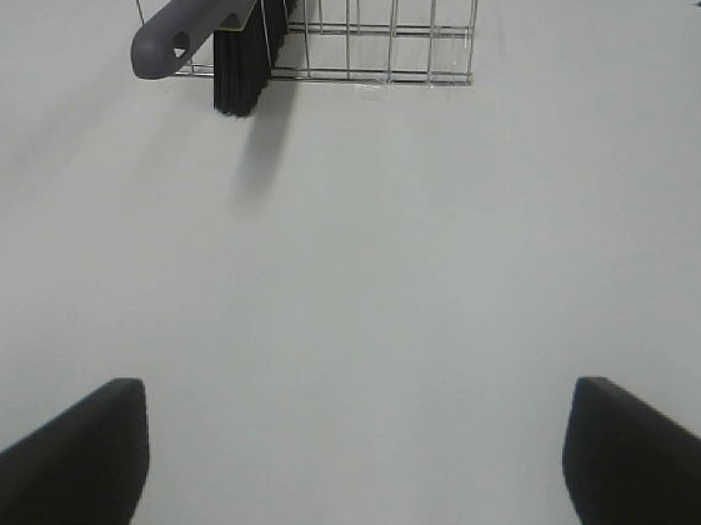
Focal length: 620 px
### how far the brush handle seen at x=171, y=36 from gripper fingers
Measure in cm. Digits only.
32.8

